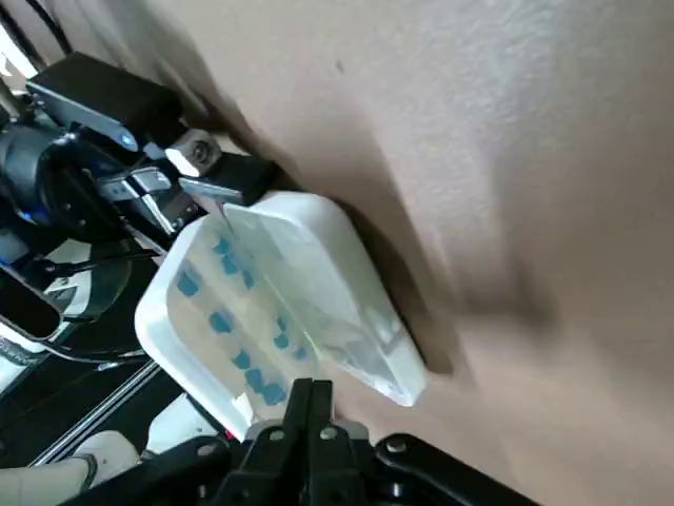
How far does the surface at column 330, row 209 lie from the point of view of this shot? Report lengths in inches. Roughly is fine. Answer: 5
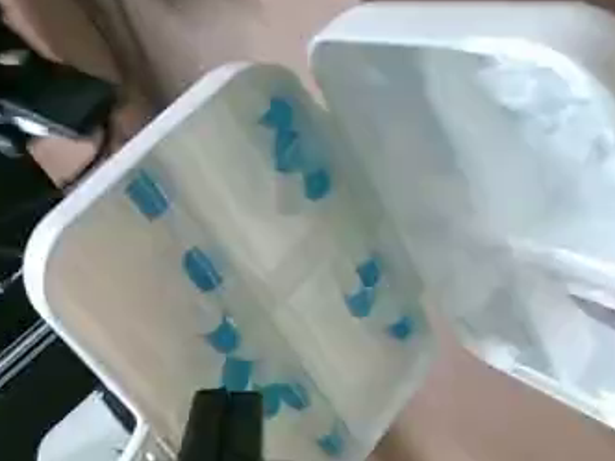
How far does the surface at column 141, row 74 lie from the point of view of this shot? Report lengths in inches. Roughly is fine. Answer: 14
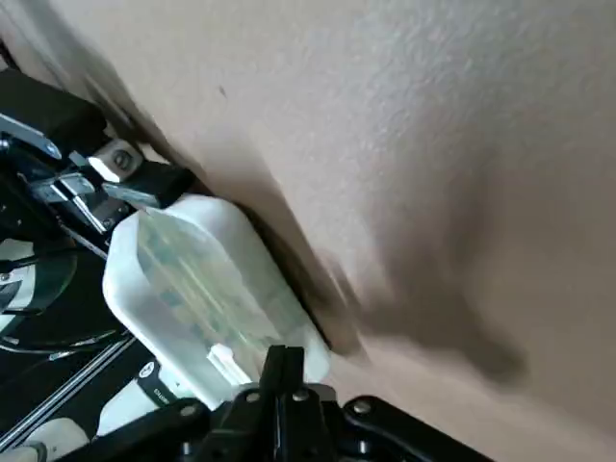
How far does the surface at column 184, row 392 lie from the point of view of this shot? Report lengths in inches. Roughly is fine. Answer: 29
